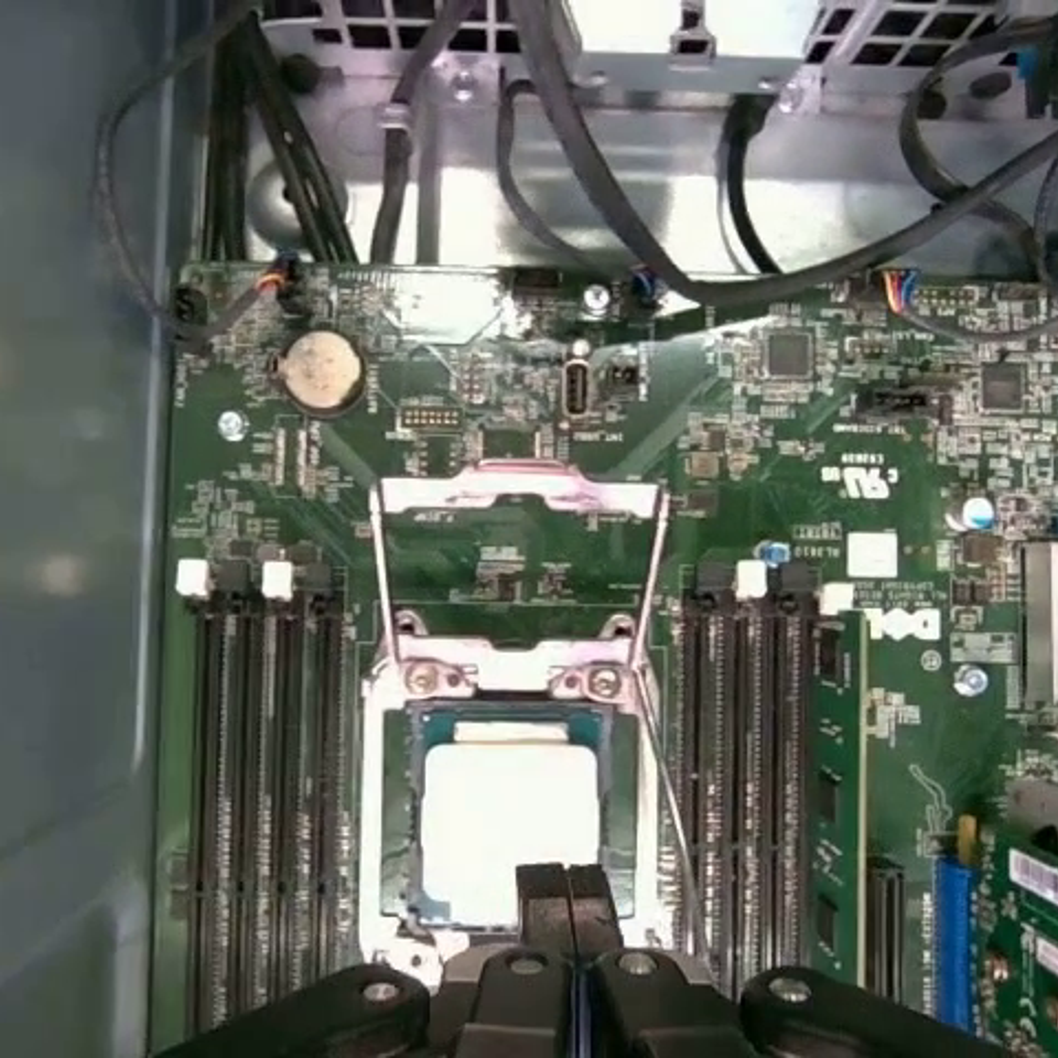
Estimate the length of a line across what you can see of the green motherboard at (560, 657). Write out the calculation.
Actual size: about 22.7 cm
Opposite edges: (162, 657), (1030, 657)
Size in pixels = 1030 - 162 = 868 px
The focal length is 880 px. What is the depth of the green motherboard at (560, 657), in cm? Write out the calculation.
Distance = focal length * actual size / size in pixels = 880 * 22.7 / 868 = 23.0 cm
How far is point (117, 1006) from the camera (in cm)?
21.5
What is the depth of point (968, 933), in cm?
21.4
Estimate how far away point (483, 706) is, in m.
0.221
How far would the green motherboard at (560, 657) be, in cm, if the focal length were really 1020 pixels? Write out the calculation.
Distance = focal length * actual size / size in pixels = 1020 * 22.7 / 868 = 26.7 cm
